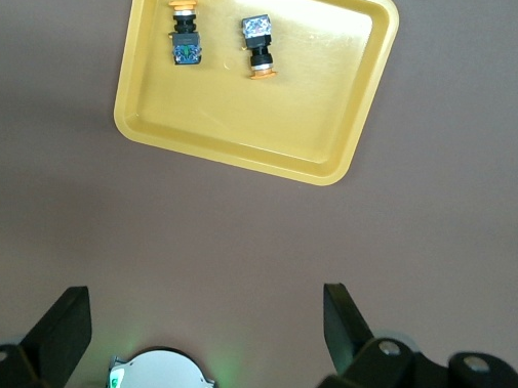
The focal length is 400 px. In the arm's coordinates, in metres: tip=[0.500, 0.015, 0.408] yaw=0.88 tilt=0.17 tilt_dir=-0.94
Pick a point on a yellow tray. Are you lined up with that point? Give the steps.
Yellow tray: at (293, 124)
Going straight down, the gripper lands at: (234, 109)
Offset right in the image ~ 0.084 m
Offset up in the image ~ -0.024 m
Image right, in the arm's axes = (cos(yaw), sin(yaw)) = (cos(0.88), sin(0.88)) = (0.637, 0.771)
Image up, in the arm's axes = (-sin(yaw), cos(yaw)) = (-0.771, 0.637)
Move = offset right * image right + offset up * image up = 0.084 * (0.637, 0.771) + (-0.024) * (-0.771, 0.637) = (0.072, 0.049) m
Target = tip + move = (0.500, 0.015) + (0.072, 0.049) = (0.572, 0.064) m
Distance to move = sqrt(0.072**2 + 0.049**2) = 0.087 m
Lined up (within 0.02 m)? 0.087 >= 0.02, so no
